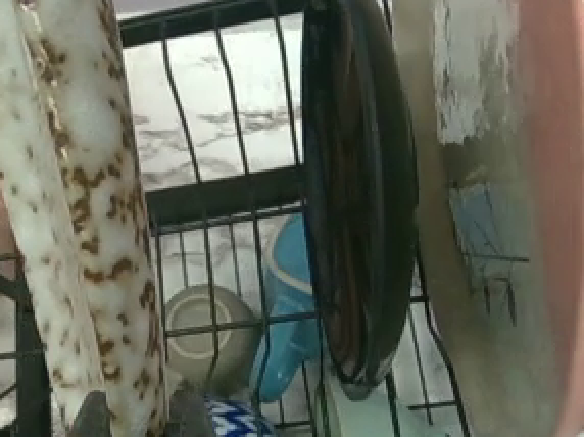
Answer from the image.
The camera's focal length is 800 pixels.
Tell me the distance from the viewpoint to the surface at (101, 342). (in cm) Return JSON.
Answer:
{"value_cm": 11.4}
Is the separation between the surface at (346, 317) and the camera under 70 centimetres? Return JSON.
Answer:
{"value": true}
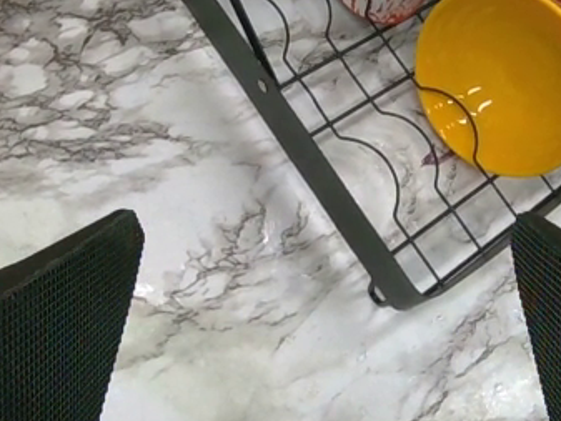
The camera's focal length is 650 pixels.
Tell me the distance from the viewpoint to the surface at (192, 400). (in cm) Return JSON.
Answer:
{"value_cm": 38.6}
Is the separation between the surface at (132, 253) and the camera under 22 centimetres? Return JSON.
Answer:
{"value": true}
